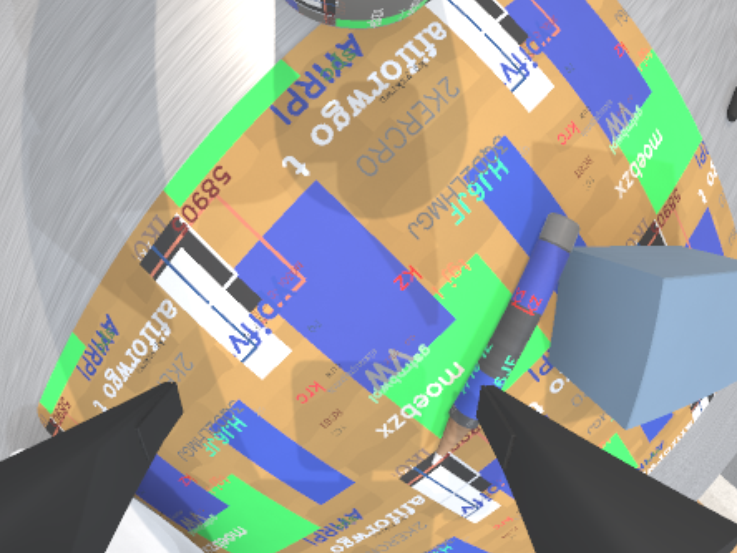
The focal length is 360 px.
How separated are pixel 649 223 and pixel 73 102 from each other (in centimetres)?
28.0

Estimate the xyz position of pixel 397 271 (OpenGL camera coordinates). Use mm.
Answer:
(11, 2, -137)

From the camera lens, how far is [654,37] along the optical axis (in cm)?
12.1

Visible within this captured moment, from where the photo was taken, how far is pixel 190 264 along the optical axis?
130 millimetres

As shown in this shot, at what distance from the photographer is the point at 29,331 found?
0.430ft

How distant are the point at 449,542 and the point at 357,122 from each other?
235 mm

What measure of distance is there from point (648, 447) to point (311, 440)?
0.752ft

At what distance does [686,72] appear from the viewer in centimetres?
12.6

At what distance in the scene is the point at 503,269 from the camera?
0.140m

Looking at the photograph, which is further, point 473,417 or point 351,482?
point 351,482

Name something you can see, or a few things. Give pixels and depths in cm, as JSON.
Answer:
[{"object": "marker", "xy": [513, 326], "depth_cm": 13.2}, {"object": "block", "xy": [653, 326], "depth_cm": 8.6}]

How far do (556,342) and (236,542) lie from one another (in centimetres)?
21.1

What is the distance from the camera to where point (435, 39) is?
0.384 feet

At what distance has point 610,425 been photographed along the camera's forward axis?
0.554 feet

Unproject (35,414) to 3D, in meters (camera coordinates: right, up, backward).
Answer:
(-0.203, -0.088, -0.142)

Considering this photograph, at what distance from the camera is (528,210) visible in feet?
0.444

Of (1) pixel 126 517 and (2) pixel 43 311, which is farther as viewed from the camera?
(1) pixel 126 517
